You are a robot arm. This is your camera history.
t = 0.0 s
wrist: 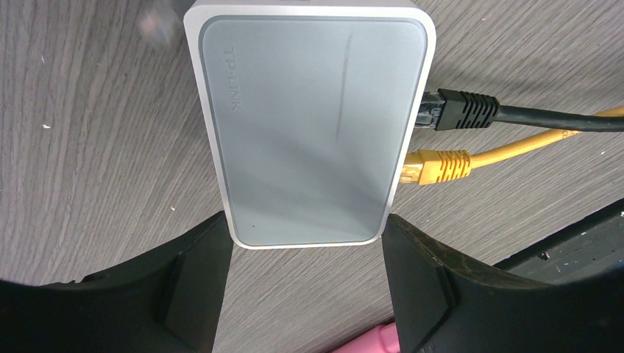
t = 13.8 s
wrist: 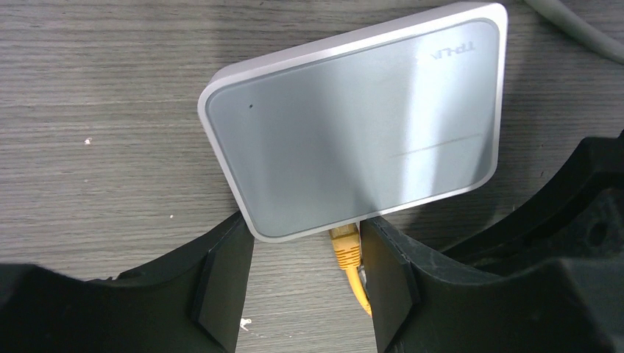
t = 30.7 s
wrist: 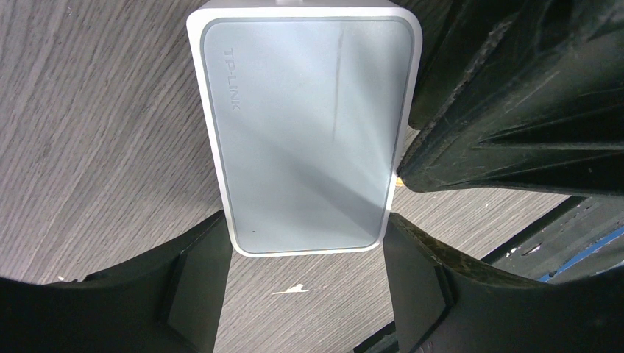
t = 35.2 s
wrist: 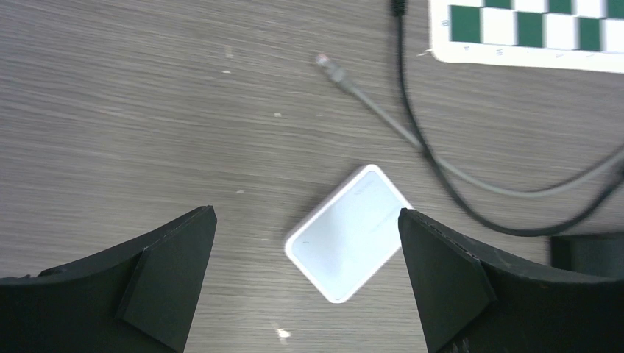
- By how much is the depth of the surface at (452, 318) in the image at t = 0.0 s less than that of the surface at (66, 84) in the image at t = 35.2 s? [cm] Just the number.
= 17.5
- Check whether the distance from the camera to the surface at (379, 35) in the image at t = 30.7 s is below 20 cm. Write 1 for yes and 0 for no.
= 1
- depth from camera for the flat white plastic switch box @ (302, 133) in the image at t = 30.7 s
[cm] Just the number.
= 11.0
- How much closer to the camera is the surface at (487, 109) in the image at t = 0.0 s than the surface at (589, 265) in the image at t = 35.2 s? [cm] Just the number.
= 18.6
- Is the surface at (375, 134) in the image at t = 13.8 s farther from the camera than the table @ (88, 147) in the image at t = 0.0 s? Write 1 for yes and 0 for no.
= 0
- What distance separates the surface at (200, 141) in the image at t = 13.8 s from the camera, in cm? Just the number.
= 13.0
